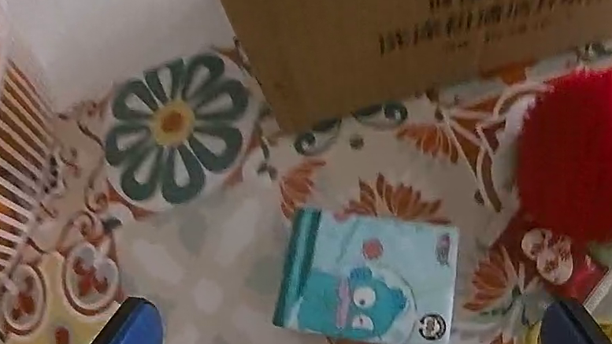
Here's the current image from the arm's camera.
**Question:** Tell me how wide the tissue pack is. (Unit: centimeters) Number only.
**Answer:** 7

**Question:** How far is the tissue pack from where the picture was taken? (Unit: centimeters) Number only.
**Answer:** 19

